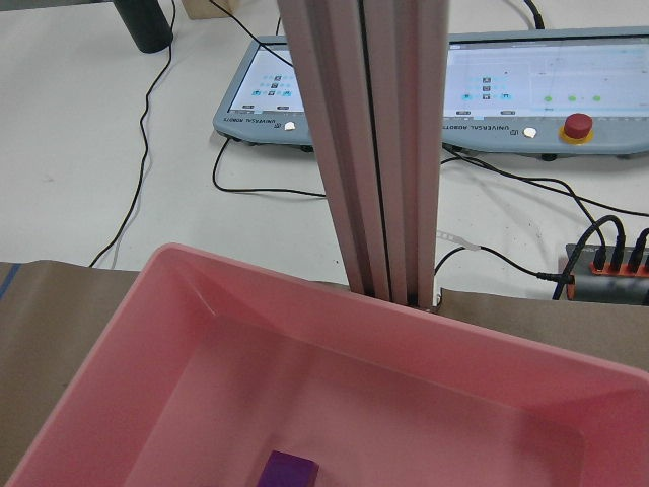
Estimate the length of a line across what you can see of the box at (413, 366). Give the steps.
Actual size ≈ 31.4 cm
Edge pixels: (82, 366), (622, 366)
Size in pixels = 622 − 82 = 540 px
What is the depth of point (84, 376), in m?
0.297
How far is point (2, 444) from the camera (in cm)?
38.4
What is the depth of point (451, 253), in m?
0.529
